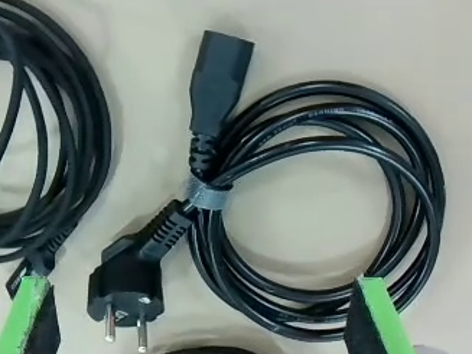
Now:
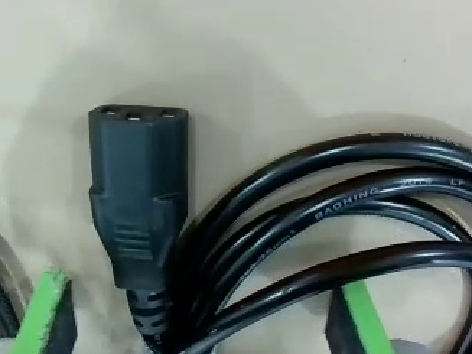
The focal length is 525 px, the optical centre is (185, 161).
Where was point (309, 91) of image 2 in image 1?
[317, 52]
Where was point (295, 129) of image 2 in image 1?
[306, 70]
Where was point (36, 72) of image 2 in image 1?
[179, 4]
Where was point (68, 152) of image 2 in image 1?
[181, 52]
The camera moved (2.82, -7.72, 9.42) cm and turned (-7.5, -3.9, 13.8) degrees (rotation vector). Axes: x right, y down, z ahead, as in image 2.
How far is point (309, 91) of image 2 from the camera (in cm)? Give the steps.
In image 1: (317, 52)
Lens distortion: too large to triangulate
Depth: about 12.4 cm
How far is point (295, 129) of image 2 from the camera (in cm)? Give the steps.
In image 1: (306, 70)
Lens distortion: small
Corrected for the turn = (306, 70) rotated by (7.5, 3.9, -13.8) degrees = (314, -37)
Disparity in y = -37 - 129 = -166 px
Pixels from centre = -37 - 161 = -198 px
Depth = (focal length * move down - pixels from centre * move ahead) / disparity = (525 * (-7.72) - (-198) * 9.42) / (-166) = (-4053 - (-1865.16)) / (-166) = -2187.84 / (-166) = 13.2 cm
